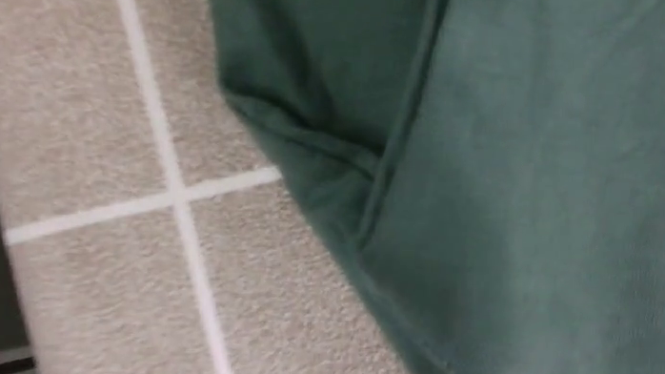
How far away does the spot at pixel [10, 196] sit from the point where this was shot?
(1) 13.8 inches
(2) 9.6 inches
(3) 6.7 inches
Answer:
(3)
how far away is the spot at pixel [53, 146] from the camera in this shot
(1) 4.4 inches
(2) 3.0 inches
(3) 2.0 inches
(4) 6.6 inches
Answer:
(4)
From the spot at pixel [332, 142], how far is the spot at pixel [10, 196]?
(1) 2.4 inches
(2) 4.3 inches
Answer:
(1)
